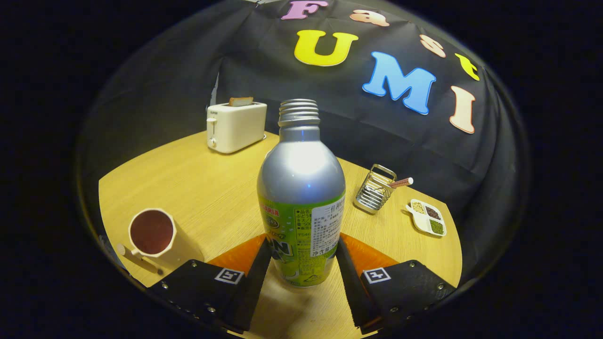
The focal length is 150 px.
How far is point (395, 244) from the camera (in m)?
0.272
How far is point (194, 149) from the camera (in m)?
0.469
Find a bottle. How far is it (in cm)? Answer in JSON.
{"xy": [300, 178], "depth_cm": 8.0}
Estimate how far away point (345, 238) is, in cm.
12.9
